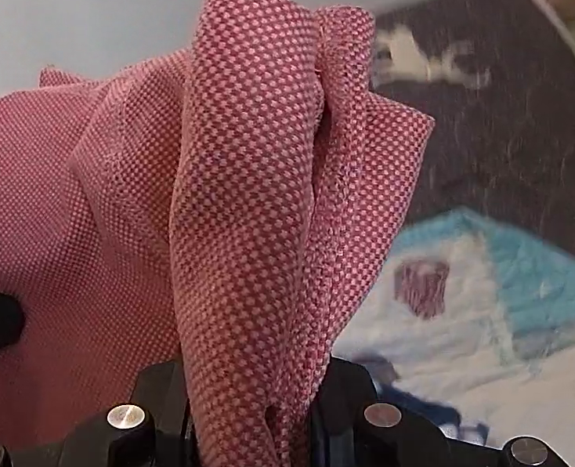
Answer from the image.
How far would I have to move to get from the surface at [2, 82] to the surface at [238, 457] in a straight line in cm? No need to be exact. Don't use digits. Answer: one hundred forty-four centimetres
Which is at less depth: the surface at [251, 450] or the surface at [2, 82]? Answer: the surface at [251, 450]
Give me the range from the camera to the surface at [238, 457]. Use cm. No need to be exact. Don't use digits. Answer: eight centimetres
